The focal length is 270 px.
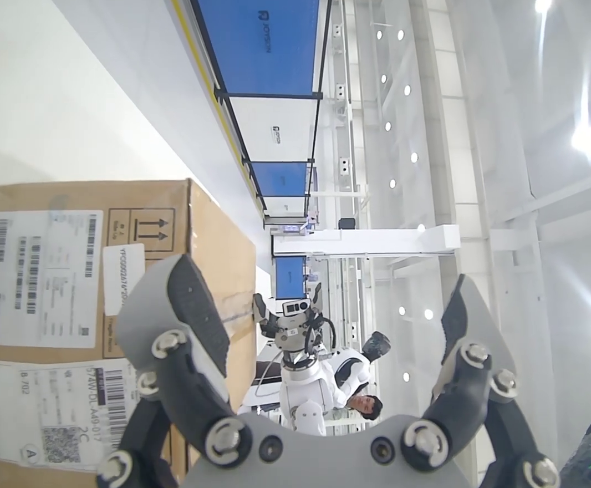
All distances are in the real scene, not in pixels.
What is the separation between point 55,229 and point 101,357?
0.100 metres

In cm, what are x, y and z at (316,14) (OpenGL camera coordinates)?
(15.2, 180.8, -211.5)

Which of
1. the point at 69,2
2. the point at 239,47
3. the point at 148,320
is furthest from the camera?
the point at 239,47

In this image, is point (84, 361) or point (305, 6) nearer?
point (84, 361)

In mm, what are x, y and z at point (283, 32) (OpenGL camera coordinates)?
(-113, 1772, -2298)

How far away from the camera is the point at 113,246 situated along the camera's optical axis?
20.2 centimetres

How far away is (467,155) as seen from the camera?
20.573 ft

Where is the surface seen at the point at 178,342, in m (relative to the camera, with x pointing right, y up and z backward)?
(-0.032, -0.027, -0.074)

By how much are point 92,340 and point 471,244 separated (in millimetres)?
7431

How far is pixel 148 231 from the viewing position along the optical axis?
0.669ft

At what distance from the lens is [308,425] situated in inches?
18.24

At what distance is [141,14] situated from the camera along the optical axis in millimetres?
1568

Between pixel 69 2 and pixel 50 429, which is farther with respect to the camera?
pixel 69 2

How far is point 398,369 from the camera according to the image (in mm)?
6443

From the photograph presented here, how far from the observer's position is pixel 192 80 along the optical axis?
7.676 ft

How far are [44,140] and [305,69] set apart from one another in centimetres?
286.8

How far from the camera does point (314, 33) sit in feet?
7.482

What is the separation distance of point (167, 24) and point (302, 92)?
1.407 metres

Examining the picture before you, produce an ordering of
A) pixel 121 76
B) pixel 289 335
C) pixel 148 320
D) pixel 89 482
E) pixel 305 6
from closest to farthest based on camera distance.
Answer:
pixel 148 320
pixel 89 482
pixel 289 335
pixel 121 76
pixel 305 6

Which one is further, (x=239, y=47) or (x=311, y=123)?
(x=311, y=123)

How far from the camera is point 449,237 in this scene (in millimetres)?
6402

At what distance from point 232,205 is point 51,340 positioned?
140.53 inches

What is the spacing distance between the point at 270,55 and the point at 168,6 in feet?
2.976
